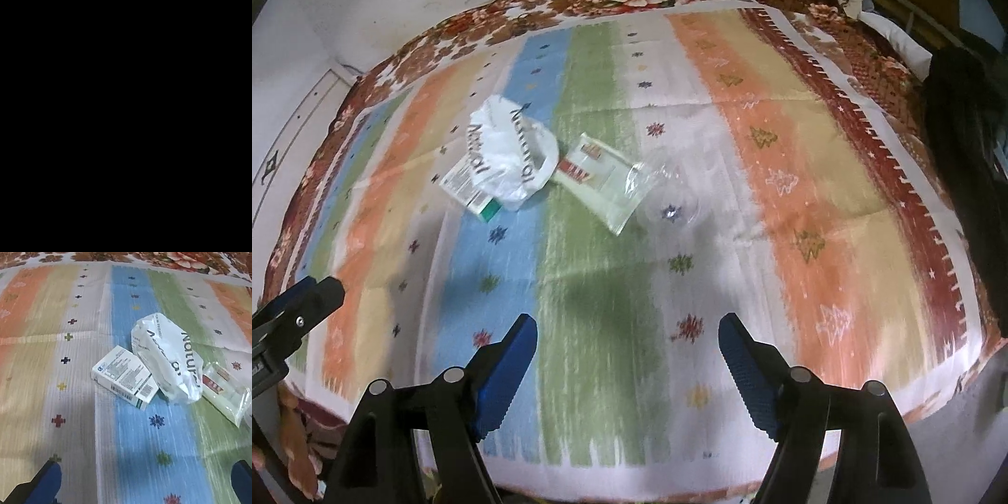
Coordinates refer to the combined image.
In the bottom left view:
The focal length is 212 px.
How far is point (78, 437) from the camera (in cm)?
27.1
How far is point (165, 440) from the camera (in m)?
0.292
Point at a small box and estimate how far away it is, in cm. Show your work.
Position in the image: (124, 381)
Endpoints: (100, 360), (156, 393)
Size in the image = sqrt((156 - 100)^2 + (393 - 360)^2) = 65 px
True size ≈ 10.1 cm
Distance = focal length * true size / size in the image = 212 * 10.1 / 65 = 32.9 cm
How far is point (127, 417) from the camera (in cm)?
30.2
